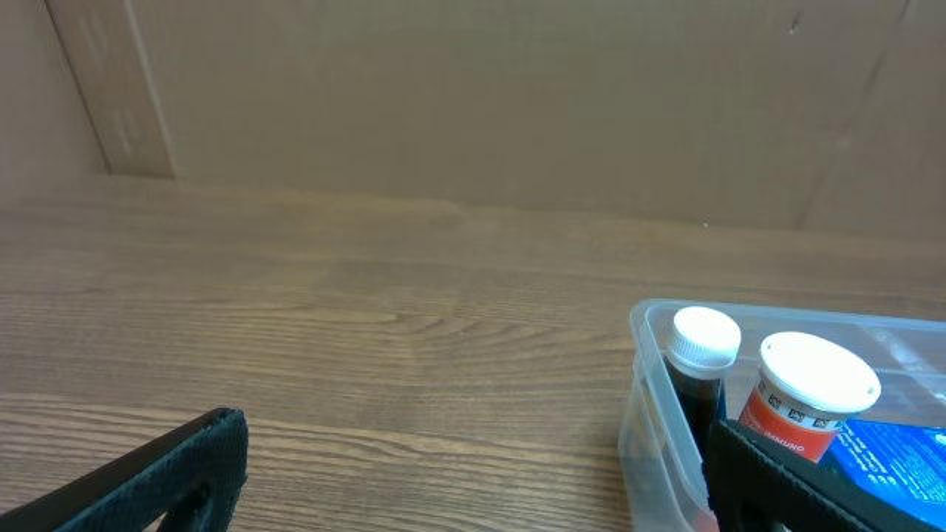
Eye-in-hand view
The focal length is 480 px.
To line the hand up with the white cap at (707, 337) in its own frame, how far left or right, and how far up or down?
10.2cm to the right; 4.7cm down.
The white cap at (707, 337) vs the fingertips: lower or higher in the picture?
Higher.
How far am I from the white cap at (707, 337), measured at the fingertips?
15.3cm.
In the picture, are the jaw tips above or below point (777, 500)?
Above.
